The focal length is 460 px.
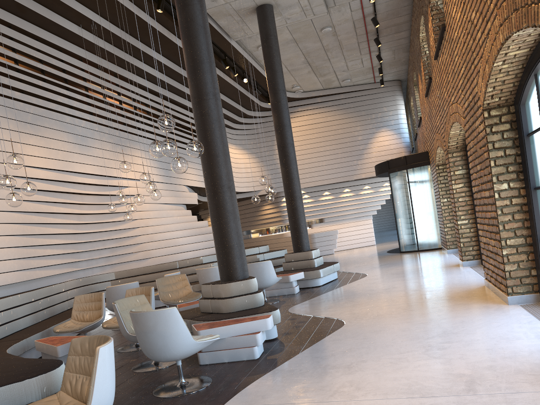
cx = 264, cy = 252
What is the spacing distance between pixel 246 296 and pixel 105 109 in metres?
6.32

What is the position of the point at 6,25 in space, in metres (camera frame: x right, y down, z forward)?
(-4.21, -3.70, 7.57)

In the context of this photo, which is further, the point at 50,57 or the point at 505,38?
the point at 50,57

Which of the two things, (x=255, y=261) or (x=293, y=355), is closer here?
(x=293, y=355)

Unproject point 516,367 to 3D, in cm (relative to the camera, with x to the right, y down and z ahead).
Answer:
(181, 83, 335)

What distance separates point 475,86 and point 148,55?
7596 millimetres

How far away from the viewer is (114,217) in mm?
9942

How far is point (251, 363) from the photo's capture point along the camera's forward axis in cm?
458

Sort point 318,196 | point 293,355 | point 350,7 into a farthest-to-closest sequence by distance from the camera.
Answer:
point 318,196 > point 350,7 > point 293,355

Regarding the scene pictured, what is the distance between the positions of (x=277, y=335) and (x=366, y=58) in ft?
39.4

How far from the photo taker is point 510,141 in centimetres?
512

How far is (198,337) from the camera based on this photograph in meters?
4.36

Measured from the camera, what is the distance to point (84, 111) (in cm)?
914

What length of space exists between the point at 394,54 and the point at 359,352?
12934 mm

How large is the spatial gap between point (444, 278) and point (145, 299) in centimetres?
509

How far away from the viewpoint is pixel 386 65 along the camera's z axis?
15.6 m

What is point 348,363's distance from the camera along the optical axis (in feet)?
13.3

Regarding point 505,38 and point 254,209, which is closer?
point 505,38

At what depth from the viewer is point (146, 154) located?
36.3ft

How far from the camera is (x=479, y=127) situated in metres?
5.47

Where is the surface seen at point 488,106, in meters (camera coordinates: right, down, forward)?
(2.48, -1.62, 5.15)

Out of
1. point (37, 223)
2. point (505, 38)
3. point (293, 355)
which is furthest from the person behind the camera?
point (37, 223)

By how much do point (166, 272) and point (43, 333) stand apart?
4.15 m
